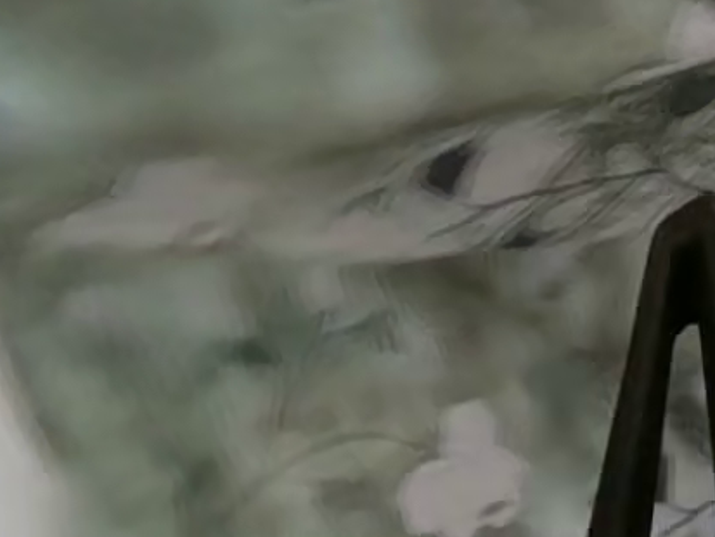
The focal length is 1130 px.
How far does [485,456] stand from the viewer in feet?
1.16

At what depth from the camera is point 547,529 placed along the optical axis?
34.6cm

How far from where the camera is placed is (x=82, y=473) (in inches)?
15.05

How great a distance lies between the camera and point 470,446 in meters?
0.35

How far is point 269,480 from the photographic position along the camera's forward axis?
0.36m

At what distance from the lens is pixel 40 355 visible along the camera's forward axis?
15.61 inches
